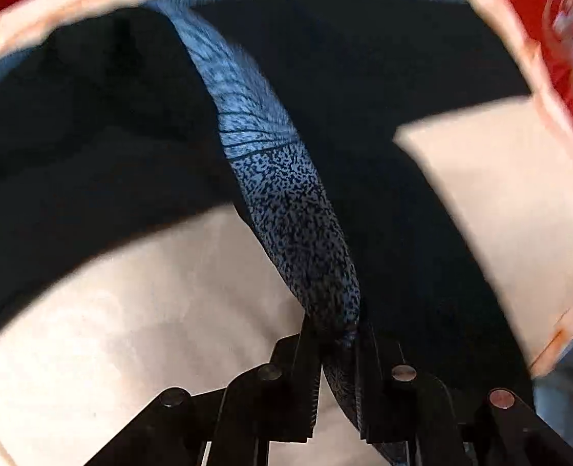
How far from the camera would you say point (x=238, y=243) is? Roughly is fine.
Answer:
about 19cm
What's the distance from my viewpoint to point (x=377, y=252)? Roughly is fine.
Answer:
about 20cm
Given 10cm, is point (x=151, y=220) nearer the camera than that? Reply YES or NO.
Answer:
NO
Estimate the true distance between point (x=526, y=87) and point (x=336, y=190). Roughly is fine.
Answer:
about 29cm
